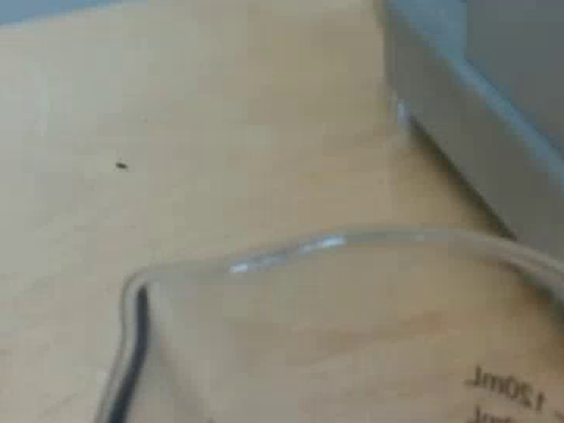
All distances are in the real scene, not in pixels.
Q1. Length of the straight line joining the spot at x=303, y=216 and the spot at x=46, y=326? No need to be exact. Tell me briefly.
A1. Straight line: 82 mm.

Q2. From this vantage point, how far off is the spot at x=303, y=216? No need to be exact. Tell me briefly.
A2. About 294 mm.

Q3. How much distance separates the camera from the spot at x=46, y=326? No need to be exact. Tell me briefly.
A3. Maybe 266 mm.

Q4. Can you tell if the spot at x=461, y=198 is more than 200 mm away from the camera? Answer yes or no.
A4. yes

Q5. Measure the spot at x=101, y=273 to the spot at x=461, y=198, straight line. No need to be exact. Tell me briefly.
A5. About 111 mm apart.

